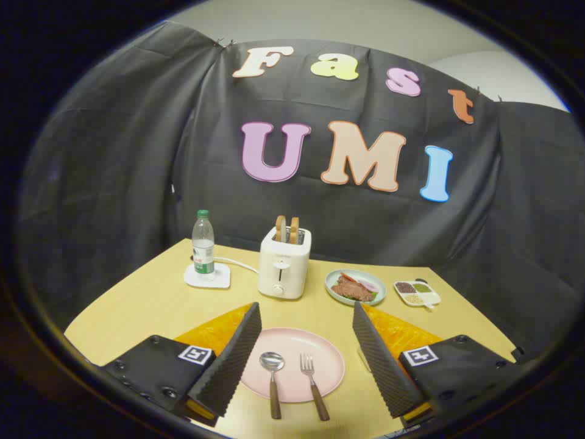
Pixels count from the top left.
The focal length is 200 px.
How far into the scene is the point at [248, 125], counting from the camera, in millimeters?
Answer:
The depth of the point at [248, 125] is 814 millimeters.
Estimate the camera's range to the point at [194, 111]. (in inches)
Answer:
The point at [194, 111] sits 30.0 inches from the camera.
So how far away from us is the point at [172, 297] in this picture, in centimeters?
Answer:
The distance from the camera to the point at [172, 297] is 41.6 centimeters.
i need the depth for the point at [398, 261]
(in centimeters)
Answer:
The point at [398, 261] sits 85.0 centimeters from the camera.
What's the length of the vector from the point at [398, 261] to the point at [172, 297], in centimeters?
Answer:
From the point at [398, 261] to the point at [172, 297] it is 94.1 centimeters.
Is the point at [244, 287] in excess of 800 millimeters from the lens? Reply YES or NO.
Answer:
NO.
